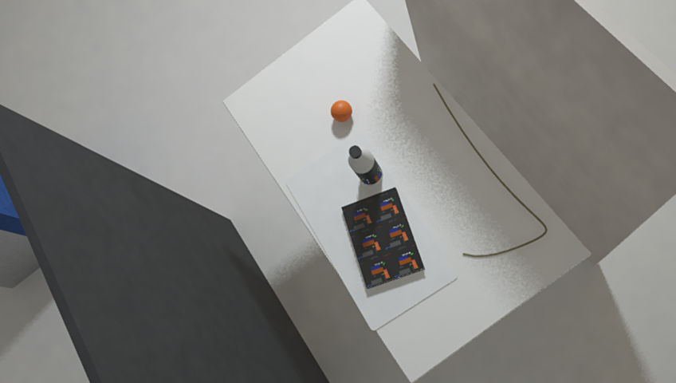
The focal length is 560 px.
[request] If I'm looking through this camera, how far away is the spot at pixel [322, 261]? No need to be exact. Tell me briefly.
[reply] It's roughly 2.2 meters from the lens.
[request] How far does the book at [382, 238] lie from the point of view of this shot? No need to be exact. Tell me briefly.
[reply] 1.5 meters from the camera.
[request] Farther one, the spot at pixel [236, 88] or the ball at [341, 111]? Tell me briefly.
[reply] The spot at pixel [236, 88] is further away.
